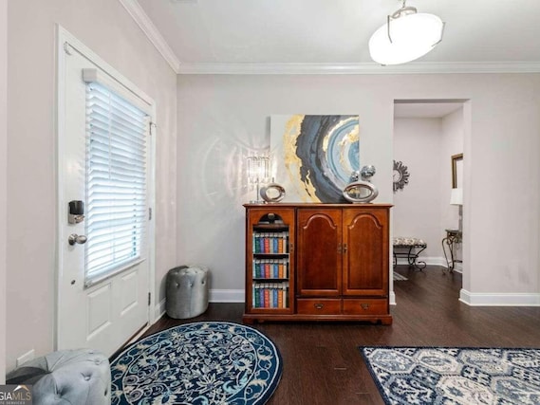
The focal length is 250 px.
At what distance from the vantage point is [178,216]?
124 inches

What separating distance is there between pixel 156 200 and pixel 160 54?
1.57 metres

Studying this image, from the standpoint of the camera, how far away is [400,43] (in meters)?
1.82

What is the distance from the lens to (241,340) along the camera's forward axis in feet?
7.42

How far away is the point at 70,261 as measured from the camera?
156cm

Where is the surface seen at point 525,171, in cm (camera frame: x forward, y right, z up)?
(301, 311, 38)

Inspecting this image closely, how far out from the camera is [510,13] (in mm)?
2177

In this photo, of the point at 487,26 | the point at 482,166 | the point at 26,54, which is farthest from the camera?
the point at 482,166

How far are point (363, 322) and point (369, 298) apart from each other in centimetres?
27

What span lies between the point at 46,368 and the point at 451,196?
5313mm

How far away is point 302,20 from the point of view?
7.60 feet

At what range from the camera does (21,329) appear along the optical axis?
4.22 ft

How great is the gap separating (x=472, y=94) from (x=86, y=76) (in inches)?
156

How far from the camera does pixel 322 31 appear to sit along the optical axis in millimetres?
2463

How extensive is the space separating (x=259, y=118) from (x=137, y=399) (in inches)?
112

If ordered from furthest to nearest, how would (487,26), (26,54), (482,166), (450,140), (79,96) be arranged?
(450,140) → (482,166) → (487,26) → (79,96) → (26,54)

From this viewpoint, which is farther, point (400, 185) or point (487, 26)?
point (400, 185)

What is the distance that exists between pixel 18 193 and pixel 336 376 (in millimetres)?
2227

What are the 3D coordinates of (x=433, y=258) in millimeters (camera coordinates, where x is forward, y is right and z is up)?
(4848, 3185, -1088)

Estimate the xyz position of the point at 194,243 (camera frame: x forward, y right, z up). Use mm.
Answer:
(3165, -938, -507)

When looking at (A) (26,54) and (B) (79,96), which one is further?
(B) (79,96)

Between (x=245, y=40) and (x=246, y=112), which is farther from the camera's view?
(x=246, y=112)

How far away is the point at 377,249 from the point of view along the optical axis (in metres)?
2.58
